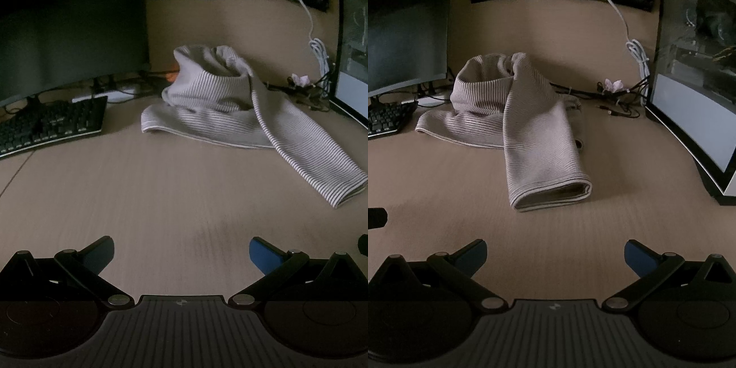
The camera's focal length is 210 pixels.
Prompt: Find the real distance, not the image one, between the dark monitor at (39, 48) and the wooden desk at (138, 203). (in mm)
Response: Roughly 434 mm

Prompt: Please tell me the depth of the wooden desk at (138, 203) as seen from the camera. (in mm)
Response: Roughly 223 mm

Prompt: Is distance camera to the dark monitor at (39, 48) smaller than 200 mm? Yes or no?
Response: No

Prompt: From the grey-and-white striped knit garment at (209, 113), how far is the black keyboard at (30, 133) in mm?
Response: Roughly 334 mm

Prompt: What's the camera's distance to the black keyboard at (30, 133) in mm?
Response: Roughly 320 mm

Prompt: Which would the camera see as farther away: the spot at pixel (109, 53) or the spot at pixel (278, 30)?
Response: The spot at pixel (278, 30)

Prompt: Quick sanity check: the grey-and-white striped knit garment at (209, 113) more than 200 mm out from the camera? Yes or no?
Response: Yes

